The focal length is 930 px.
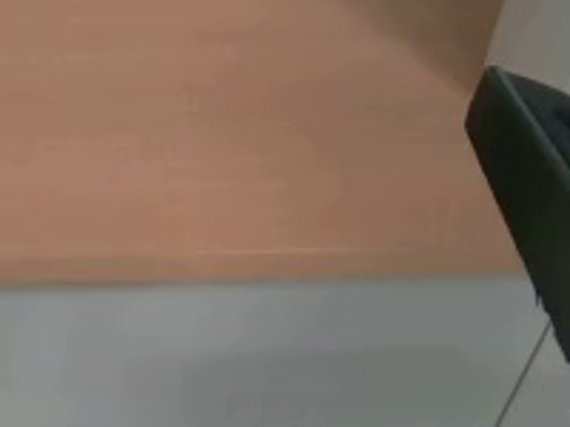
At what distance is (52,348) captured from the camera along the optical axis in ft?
1.505

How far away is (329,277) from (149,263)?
0.266 feet

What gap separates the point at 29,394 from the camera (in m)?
0.488

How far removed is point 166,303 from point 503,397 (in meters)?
0.222

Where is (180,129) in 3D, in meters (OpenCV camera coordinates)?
(-0.054, -0.043, 0.472)

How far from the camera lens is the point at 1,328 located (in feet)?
1.437

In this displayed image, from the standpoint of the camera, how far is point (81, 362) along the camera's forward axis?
47.2 centimetres

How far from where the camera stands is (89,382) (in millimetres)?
488

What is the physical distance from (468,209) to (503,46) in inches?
4.19

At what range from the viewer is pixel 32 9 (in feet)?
1.752

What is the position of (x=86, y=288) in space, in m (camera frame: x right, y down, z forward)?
(-0.090, 0.034, 0.418)

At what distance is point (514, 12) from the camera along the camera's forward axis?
49.9 centimetres

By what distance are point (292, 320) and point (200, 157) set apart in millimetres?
91

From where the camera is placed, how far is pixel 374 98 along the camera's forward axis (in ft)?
1.682

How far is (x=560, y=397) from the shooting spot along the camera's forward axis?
1.913 feet

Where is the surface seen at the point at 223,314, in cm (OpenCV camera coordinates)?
(-3.1, 4.9, 46.0)
